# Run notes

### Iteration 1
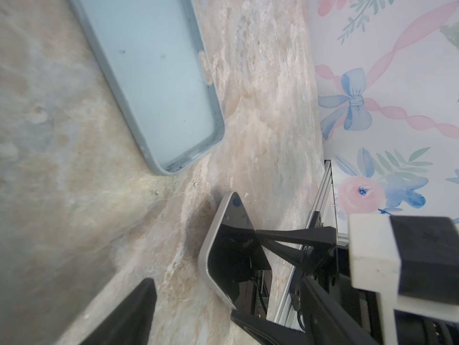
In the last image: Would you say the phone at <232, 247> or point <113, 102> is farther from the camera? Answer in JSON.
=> {"estimate": "phone at <232, 247>"}

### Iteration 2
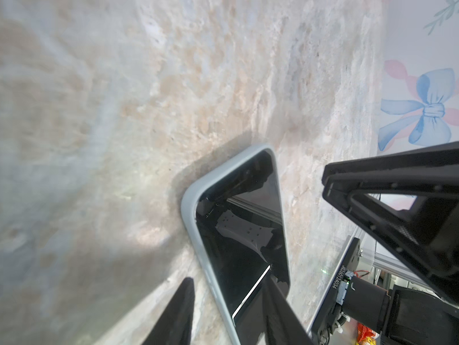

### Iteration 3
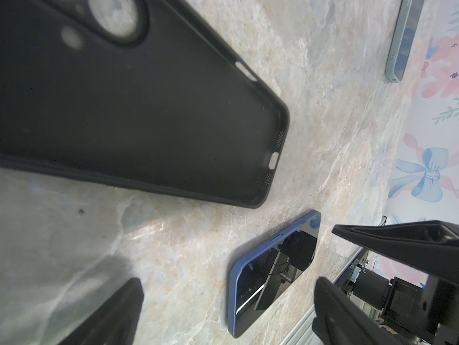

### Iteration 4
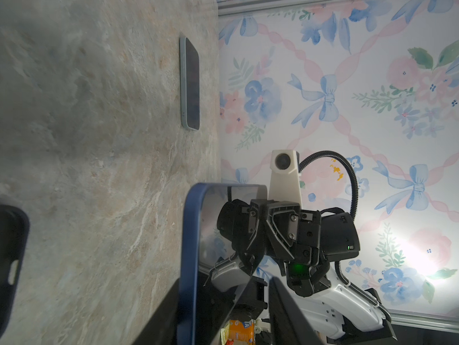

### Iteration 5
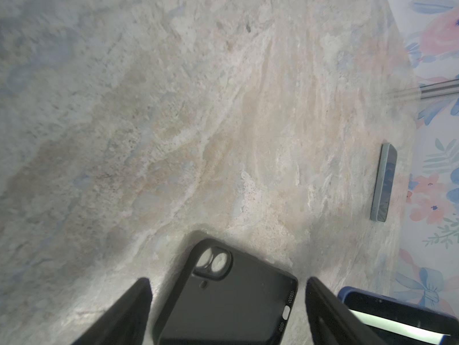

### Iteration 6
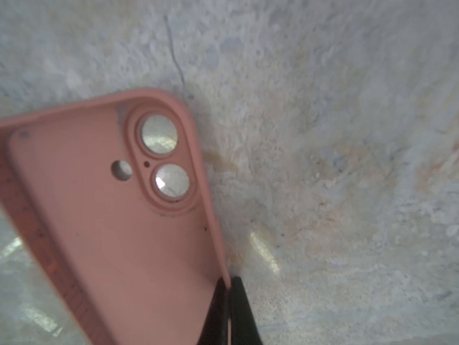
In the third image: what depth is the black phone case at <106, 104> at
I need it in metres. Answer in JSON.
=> {"estimate_m": 0.076}
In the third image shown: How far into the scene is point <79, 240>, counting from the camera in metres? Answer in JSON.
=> {"estimate_m": 0.080}
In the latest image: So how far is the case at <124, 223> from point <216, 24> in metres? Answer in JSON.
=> {"estimate_m": 0.079}
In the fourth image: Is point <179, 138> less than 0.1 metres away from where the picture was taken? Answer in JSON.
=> {"estimate": false}
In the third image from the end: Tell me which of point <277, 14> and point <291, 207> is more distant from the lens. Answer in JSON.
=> {"estimate": "point <277, 14>"}
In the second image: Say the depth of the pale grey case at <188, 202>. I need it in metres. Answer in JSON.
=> {"estimate_m": 0.096}
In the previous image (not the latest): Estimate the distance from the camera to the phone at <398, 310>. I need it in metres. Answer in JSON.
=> {"estimate_m": 0.190}
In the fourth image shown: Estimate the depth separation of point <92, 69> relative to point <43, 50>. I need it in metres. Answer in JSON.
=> {"estimate_m": 0.039}
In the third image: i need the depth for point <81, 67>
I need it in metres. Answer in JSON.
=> {"estimate_m": 0.068}
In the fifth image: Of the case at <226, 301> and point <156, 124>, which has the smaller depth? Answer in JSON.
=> {"estimate": "point <156, 124>"}
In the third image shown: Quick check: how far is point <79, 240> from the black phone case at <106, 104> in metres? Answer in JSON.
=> {"estimate_m": 0.054}
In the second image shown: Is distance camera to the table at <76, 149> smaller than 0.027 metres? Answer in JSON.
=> {"estimate": false}
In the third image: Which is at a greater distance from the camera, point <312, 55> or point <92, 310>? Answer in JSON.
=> {"estimate": "point <312, 55>"}
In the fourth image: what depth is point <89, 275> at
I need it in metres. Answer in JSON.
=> {"estimate_m": 0.170}
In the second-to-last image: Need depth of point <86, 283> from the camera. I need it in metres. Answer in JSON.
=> {"estimate_m": 0.099}
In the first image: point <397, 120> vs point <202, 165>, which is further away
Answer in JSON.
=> {"estimate": "point <397, 120>"}
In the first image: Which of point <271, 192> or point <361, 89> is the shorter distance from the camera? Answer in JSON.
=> {"estimate": "point <271, 192>"}
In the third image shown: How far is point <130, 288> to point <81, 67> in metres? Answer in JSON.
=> {"estimate_m": 0.084}
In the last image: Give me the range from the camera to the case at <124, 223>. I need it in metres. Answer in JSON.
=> {"estimate_m": 0.081}
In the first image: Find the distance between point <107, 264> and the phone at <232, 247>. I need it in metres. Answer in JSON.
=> {"estimate_m": 0.090}
